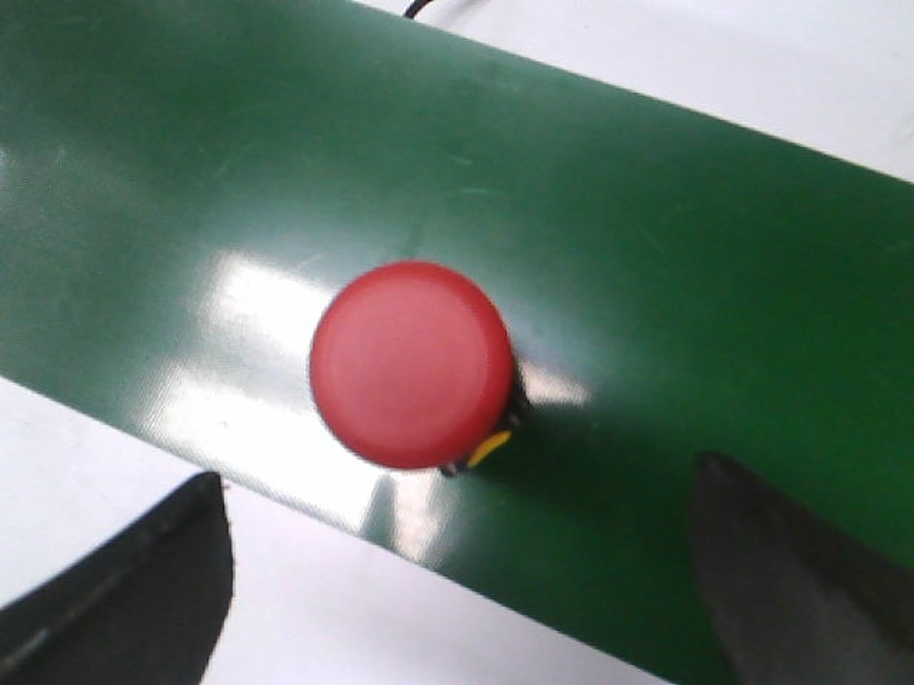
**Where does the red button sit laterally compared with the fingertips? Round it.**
1 cm left

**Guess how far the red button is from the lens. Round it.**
11 cm

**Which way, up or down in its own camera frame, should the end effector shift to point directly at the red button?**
up

